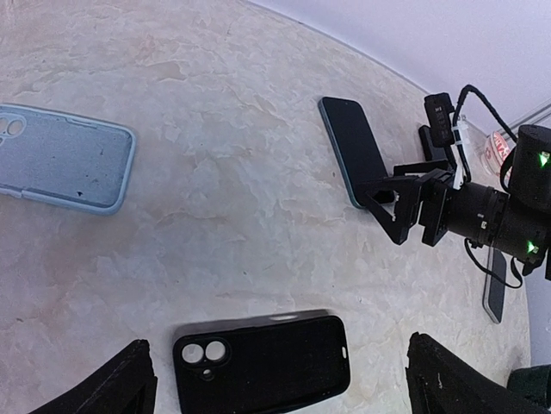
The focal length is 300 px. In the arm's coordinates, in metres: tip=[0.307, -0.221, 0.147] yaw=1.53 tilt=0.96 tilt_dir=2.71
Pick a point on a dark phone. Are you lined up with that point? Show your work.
Dark phone: pixel (353, 152)
Spot straight below the gripper: (193, 342)
Gap right in the image ~ 0.171 m
Gap up in the image ~ 0.205 m
Image right, in the arm's axes = (cos(yaw), sin(yaw)) = (cos(1.53), sin(1.53)) = (0.041, 0.999)
Image up, in the arm's axes = (-sin(yaw), cos(yaw)) = (-0.999, 0.041)
Move = gap right * image right + gap up * image up = 0.171 * (0.041, 0.999) + 0.205 * (-0.999, 0.041) = (-0.198, 0.179) m
Goal = tip + move = (0.307, -0.221) + (-0.198, 0.179) = (0.109, -0.042) m
Distance to move = sqrt((-0.198)**2 + 0.179**2) = 0.267 m
Lined up (within 0.02 m)? 0.267 >= 0.02, so no
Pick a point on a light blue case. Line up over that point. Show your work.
Light blue case: pixel (59, 155)
Spot straight below the gripper: (193, 342)
Gap right in the image ~ -0.127 m
Gap up in the image ~ 0.131 m
Image right, in the arm's axes = (cos(yaw), sin(yaw)) = (cos(1.53), sin(1.53)) = (0.041, 0.999)
Image up, in the arm's axes = (-sin(yaw), cos(yaw)) = (-0.999, 0.041)
Move = gap right * image right + gap up * image up = -0.127 * (0.041, 0.999) + 0.131 * (-0.999, 0.041) = (-0.136, -0.122) m
Goal = tip + move = (0.307, -0.221) + (-0.136, -0.122) = (0.171, -0.343) m
Distance to move = sqrt((-0.136)**2 + (-0.122)**2) = 0.183 m
Lined up before moving (within 0.02 m)? 0.183 >= 0.02, so no
